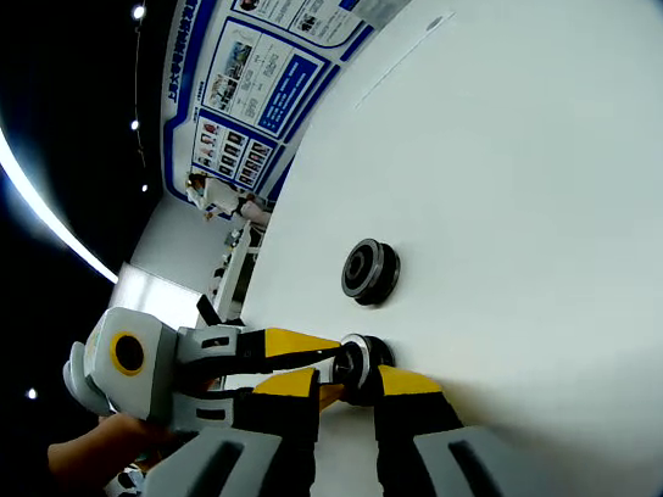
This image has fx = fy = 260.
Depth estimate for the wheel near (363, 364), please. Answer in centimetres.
12.6 centimetres
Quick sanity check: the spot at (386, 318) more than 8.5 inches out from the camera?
no
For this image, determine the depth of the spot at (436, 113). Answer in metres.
0.188 metres
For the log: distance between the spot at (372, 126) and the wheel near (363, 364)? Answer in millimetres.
305 millimetres
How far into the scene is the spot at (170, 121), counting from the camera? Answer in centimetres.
250.3 centimetres
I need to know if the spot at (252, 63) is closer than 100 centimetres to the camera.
no
